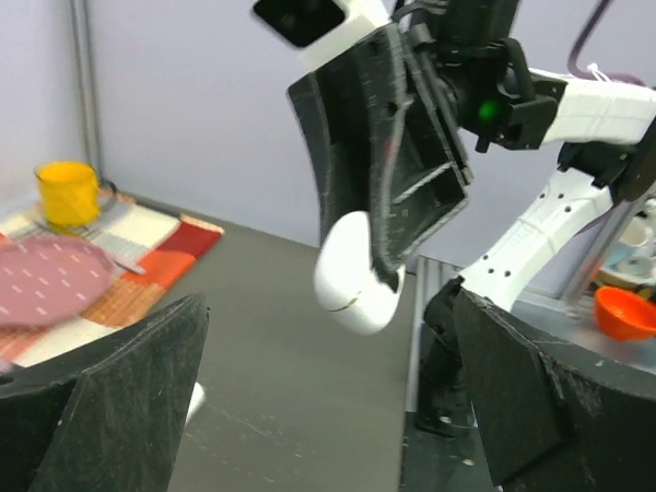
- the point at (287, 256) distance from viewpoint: 78.9 cm
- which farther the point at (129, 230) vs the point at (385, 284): the point at (129, 230)
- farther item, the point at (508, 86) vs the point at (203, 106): the point at (203, 106)
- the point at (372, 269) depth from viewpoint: 18.1 cm
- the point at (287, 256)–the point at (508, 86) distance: 54.0 cm
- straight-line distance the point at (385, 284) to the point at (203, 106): 74.0 cm
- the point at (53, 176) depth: 71.6 cm
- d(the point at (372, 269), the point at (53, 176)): 73.4 cm
